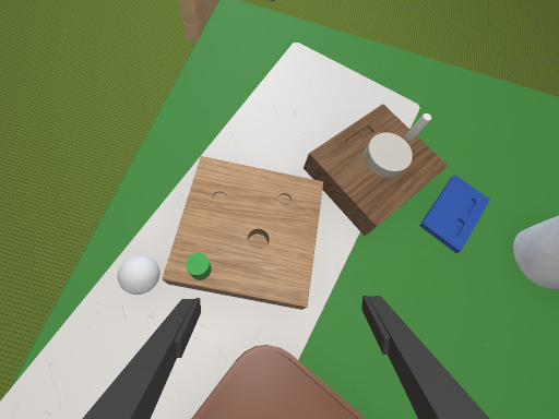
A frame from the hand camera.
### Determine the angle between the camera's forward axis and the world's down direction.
23 deg

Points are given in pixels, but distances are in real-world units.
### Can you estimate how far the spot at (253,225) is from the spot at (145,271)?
12 cm

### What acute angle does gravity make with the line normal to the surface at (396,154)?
0 deg

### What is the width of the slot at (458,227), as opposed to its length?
1 cm

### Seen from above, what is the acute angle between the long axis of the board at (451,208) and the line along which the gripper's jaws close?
50 deg

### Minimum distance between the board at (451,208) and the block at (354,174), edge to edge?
2 cm

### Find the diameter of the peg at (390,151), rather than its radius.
5 cm

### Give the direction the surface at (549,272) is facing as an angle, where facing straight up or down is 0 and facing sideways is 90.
89 deg

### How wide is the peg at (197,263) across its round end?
2 cm

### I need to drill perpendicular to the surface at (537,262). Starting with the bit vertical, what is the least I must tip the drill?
89 deg

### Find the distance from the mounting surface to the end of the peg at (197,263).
3 cm

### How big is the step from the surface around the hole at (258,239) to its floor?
2 cm

